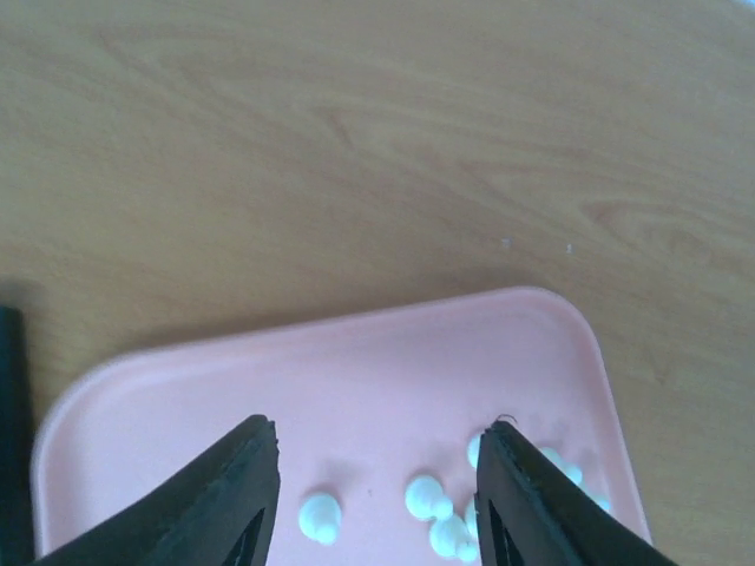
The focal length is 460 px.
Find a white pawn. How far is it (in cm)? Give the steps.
Position in the image: (428, 504)
Endpoints: (413, 479), (437, 518)
Span in pixels = √((437 - 413)² + (518 - 479)²) = 46 px
Real span ≈ 1.8 cm
Distance from the camera = focal length × real span / span in pixels = 460 × 1.8 / 46 = 18.0 cm
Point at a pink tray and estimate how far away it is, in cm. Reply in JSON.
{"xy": [375, 397], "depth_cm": 18.9}
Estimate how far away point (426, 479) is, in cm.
18.5
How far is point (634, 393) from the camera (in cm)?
22.4
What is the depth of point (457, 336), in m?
0.204
